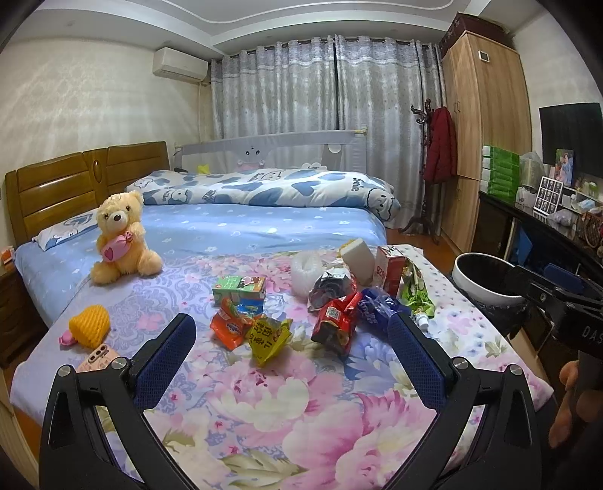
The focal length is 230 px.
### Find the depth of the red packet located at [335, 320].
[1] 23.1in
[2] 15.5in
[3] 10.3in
3

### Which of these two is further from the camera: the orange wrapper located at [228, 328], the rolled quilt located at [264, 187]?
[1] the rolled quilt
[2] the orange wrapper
1

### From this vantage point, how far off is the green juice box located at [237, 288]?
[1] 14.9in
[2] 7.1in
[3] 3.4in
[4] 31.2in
1

